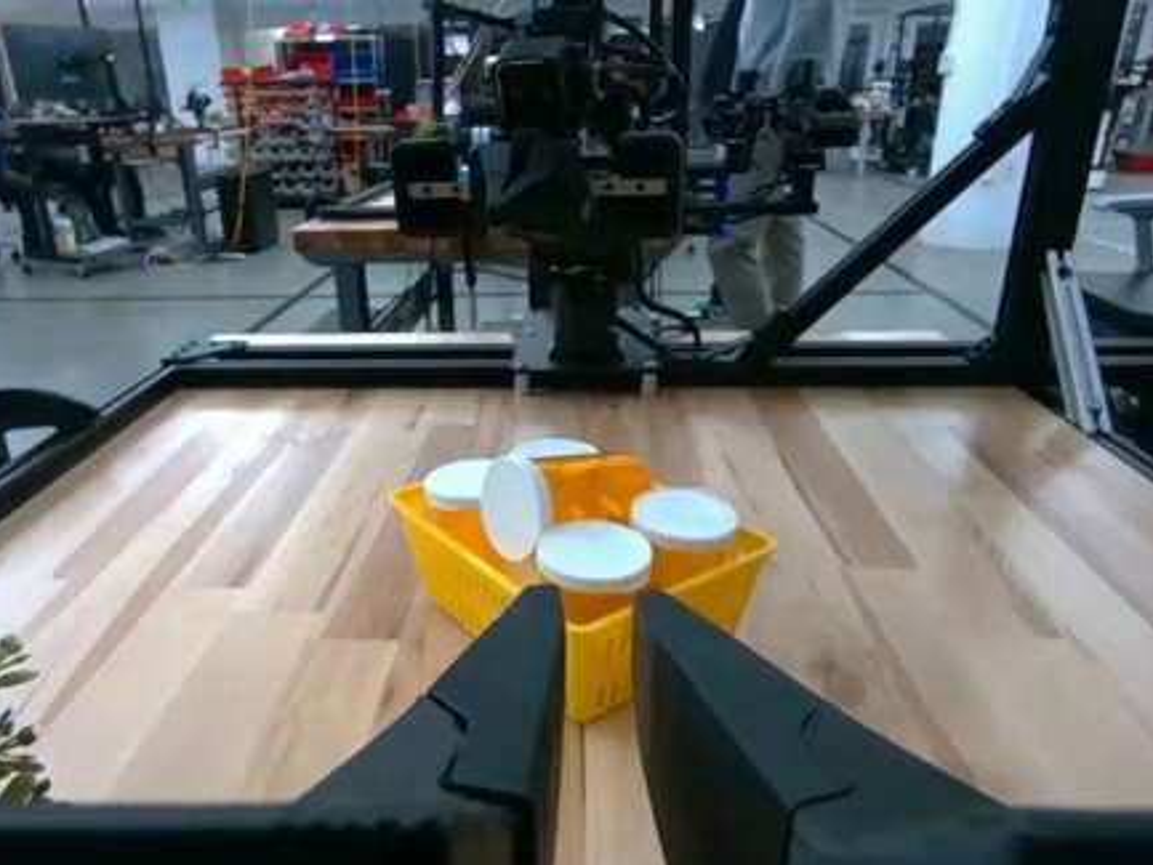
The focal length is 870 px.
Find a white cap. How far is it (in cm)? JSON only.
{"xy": [595, 554], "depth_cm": 33.6}
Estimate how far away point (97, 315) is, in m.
4.224
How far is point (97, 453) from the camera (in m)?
0.632
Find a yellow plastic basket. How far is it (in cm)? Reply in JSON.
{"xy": [472, 589], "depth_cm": 37.0}
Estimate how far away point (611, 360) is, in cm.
74.0
